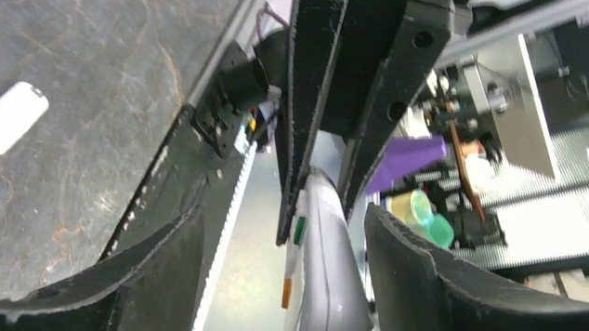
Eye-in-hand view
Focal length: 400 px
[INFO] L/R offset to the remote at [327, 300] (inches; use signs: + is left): -0.4
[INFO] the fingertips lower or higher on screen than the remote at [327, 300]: higher
